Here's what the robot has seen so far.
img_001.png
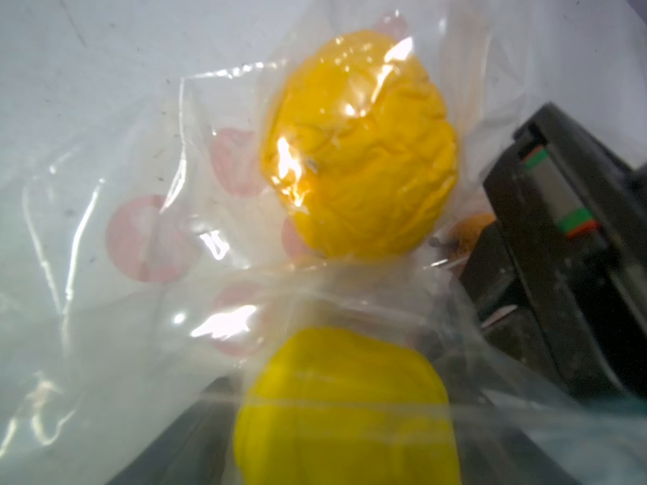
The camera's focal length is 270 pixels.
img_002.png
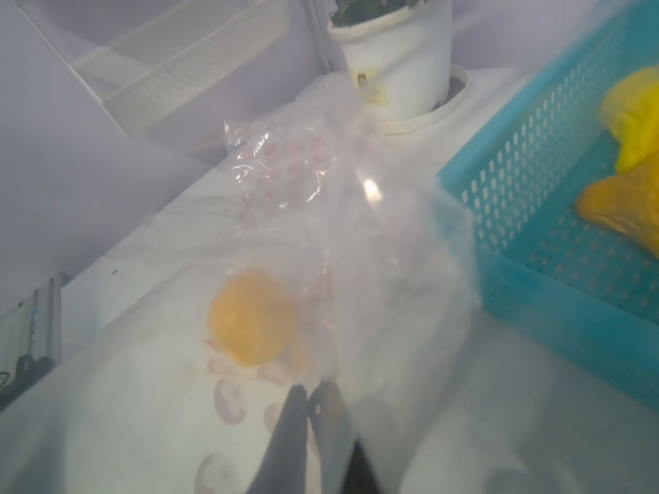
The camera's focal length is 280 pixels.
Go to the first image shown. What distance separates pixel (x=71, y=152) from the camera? about 9.3 centimeters
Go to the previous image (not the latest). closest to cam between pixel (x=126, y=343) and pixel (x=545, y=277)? pixel (x=545, y=277)
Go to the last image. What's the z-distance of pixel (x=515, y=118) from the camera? about 20.5 centimeters
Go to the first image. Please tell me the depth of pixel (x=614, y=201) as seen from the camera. about 5.8 centimeters
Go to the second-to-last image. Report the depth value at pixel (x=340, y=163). about 8.8 centimeters
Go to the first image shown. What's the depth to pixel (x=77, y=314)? about 9.0 centimeters
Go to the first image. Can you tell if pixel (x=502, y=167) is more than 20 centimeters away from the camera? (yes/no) no
